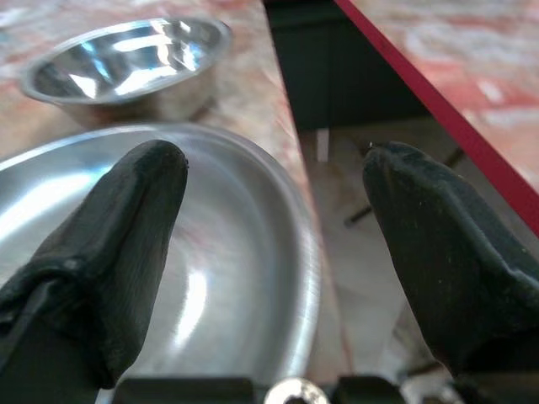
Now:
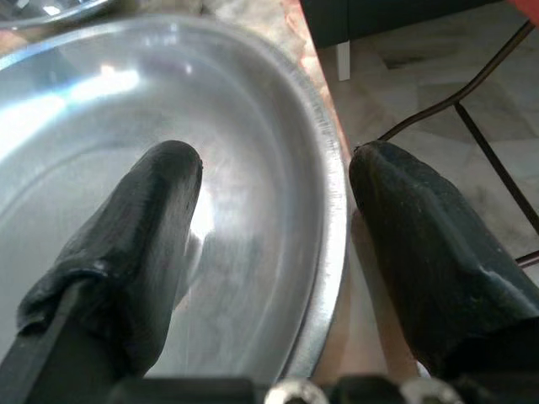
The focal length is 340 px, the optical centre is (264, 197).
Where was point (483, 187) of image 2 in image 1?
hidden
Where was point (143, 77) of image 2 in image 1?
hidden
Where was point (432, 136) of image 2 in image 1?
hidden
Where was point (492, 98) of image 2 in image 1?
hidden
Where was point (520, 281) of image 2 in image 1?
on the gripper
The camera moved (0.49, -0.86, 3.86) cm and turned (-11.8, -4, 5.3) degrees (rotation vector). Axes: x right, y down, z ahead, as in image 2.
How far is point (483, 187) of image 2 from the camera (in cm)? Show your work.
In image 1: hidden, so can't triangulate
Estimated depth ≈ 83.7 cm
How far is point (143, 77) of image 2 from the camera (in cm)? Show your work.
In image 1: hidden, so can't triangulate
Estimated depth ≈ 15.7 cm
